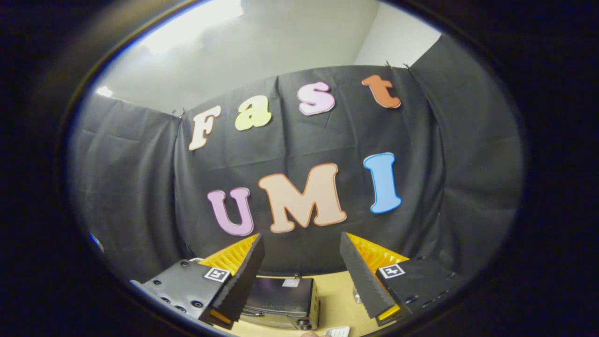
How far off is the surface at (325, 94) from the surface at (378, 238)? Reply in plain English. -> About 92.8 cm, straight-line.
What's the z-distance of the surface at (262, 175) from the camera? Reply in plain English. -> Around 73.6 cm.
What's the z-distance of the surface at (378, 238) from the camera? Reply in plain English. -> The surface at (378, 238) sits about 63.4 cm away.
Estimate the distance from the camera to the surface at (350, 127). Reply in plain English. -> That's 70.6 cm.
